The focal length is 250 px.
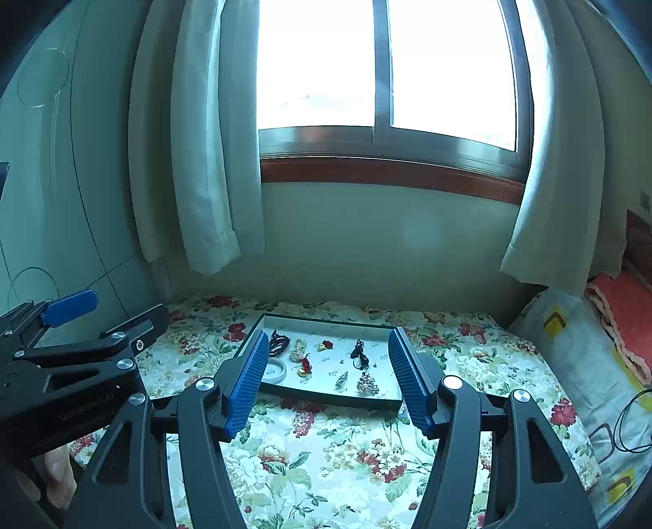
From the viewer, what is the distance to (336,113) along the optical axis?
0.69 m

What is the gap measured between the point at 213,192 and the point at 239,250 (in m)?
0.17

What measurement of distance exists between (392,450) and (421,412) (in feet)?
1.12

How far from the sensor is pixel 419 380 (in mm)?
81

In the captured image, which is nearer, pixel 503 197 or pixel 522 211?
pixel 522 211

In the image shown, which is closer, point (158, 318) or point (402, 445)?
point (158, 318)

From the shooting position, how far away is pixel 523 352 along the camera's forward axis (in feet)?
1.54

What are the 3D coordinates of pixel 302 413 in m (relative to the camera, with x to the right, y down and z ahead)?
(-0.046, 0.246, 0.384)

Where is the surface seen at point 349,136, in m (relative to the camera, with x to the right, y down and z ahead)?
(0.066, -0.433, 0.712)

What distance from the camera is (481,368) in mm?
455

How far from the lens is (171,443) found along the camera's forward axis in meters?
0.29

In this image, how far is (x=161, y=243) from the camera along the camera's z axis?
2.123ft

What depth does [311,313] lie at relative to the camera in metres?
0.67

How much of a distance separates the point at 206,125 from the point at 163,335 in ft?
1.75

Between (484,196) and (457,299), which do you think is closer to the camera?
(484,196)

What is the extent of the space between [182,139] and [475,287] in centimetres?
92.9

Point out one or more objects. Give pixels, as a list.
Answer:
- black cable (632, 422)
- white bangle (275, 370)
- dark bead bracelet (280, 341)
- black cord pendant (359, 353)
- pink blanket (623, 318)

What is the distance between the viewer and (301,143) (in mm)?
730
